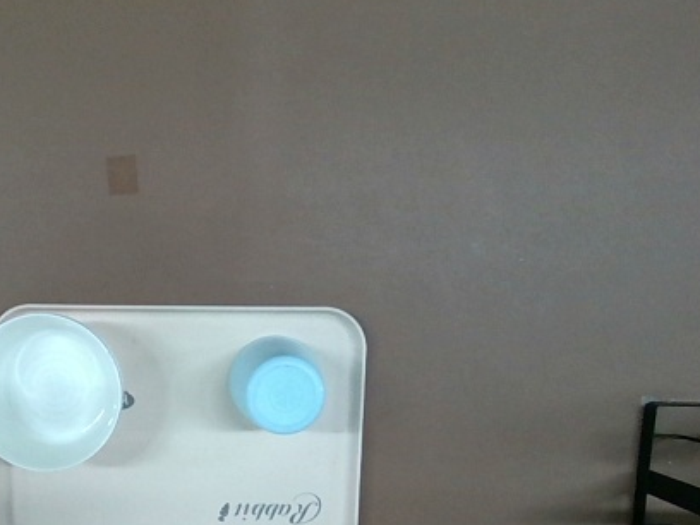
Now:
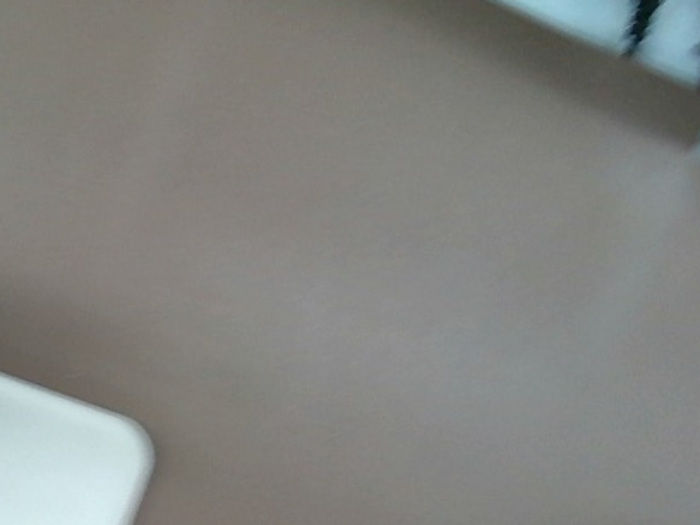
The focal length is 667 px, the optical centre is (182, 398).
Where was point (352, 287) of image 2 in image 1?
[495, 114]
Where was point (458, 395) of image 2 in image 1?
[631, 176]
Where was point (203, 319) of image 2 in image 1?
[369, 194]
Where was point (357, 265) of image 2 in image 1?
[493, 92]
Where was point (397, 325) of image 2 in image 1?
[549, 133]
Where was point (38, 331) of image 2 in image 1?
[227, 259]
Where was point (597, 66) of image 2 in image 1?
out of view
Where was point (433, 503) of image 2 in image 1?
[641, 286]
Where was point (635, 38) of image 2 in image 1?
out of view
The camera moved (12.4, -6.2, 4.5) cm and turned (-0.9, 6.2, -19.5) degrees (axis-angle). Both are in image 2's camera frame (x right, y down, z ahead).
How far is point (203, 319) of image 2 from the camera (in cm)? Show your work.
Same point in image 1: (369, 194)
Lens distortion: small
Without the rotation = (369, 194) rotated by (0.9, -6.2, 19.5) degrees = (352, 249)
Disparity in x = 352 - 203 = 149 px
Pixels from centre = 352 - 182 = 170 px
Depth = (focal length * move right - pixels from centre * move ahead) / disparity = (667 * 12.4 - 170 * 4.5) / 149 = (8270.8 - 765) / 149 = 7505.8 / 149 = 50.4 cm
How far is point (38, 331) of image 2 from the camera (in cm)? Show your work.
Same point in image 1: (227, 259)
Lens distortion: small
Without the rotation = (227, 259) rotated by (0.9, -6.2, 19.5) degrees = (202, 260)
Disparity in x = 202 - 38 = 164 px
Pixels from centre = 202 - 182 = 20 px
Depth = (focal length * move right - pixels from centre * move ahead) / disparity = (667 * 12.4 - 20 * 4.5) / 164 = (8270.8 - 90) / 164 = 8180.8 / 164 = 49.9 cm
